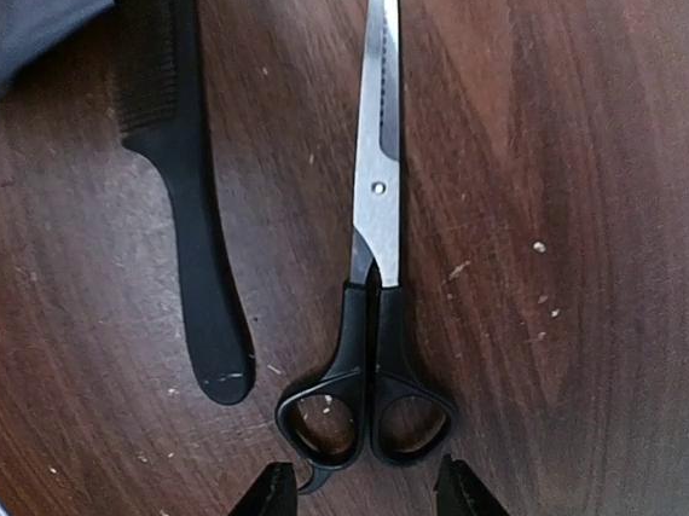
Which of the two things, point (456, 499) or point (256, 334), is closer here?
point (456, 499)

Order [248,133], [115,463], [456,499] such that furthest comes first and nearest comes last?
1. [115,463]
2. [248,133]
3. [456,499]

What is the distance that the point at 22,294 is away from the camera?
113mm

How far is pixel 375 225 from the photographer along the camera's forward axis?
103 millimetres

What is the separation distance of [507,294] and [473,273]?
0.49 inches

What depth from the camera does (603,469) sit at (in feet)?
0.41

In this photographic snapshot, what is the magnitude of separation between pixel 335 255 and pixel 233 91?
52 millimetres

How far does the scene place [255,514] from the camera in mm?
68

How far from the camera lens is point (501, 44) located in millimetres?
95

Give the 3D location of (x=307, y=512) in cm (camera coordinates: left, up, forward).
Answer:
(1.4, -9.2, 12.9)

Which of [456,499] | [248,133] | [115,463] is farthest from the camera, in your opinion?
[115,463]

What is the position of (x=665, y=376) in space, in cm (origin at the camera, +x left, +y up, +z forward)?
(-12.0, -4.5, 11.6)

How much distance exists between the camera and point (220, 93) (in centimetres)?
10.0

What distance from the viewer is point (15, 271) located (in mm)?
111

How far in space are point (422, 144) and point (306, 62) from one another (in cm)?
3.7

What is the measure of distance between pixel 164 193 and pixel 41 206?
0.156 ft

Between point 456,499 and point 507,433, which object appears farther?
point 507,433

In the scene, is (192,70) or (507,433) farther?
(507,433)

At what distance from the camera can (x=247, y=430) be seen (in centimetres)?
12.1

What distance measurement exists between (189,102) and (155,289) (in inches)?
2.12

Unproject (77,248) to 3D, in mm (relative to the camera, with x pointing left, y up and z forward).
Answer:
(83, 3, 109)

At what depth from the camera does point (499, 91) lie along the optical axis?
0.10m
